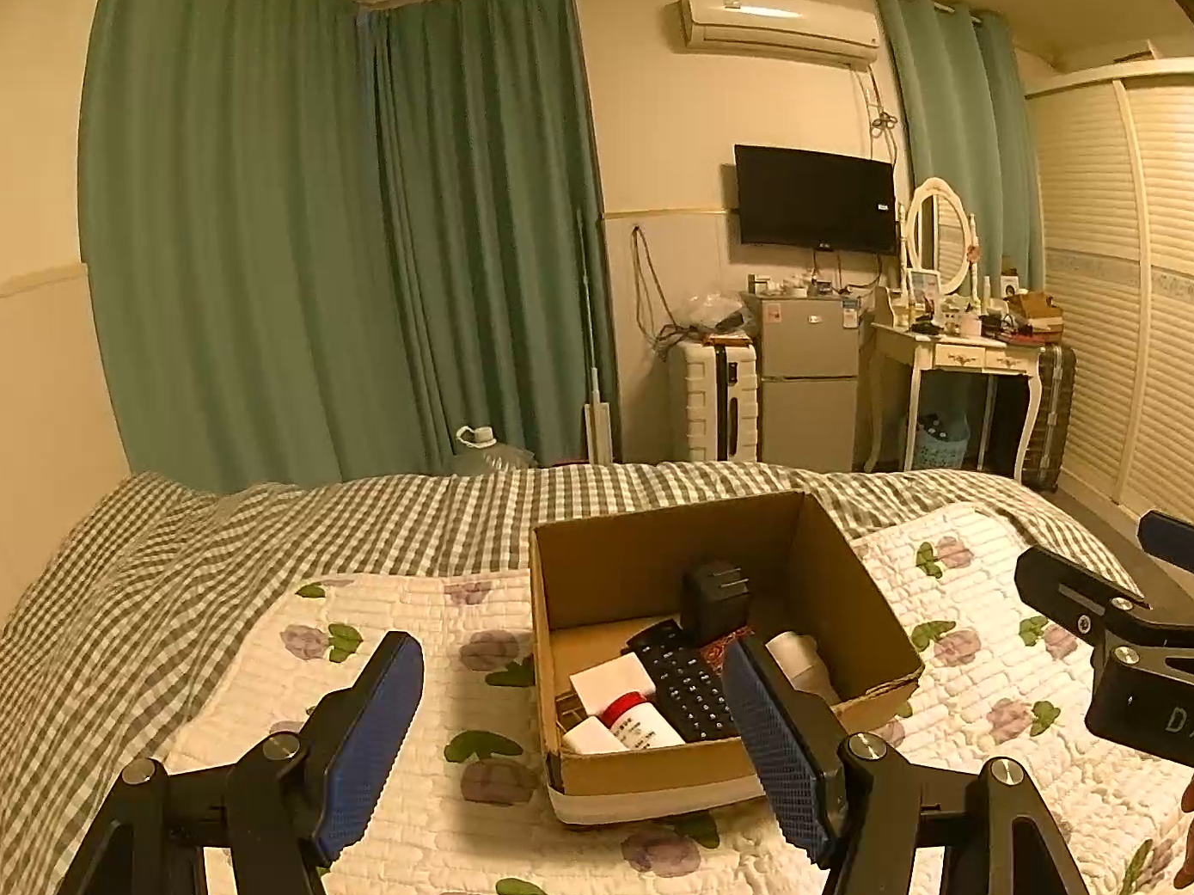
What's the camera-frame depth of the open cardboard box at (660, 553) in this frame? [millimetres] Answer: 391 mm
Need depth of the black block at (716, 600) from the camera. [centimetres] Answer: 35.1 cm
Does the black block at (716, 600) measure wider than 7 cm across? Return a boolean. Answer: false
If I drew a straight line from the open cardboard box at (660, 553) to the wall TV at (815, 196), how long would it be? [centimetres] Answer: 204.8 cm
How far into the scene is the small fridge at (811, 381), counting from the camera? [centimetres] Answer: 175.1 cm
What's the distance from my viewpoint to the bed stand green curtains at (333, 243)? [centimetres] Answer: 155.0 cm
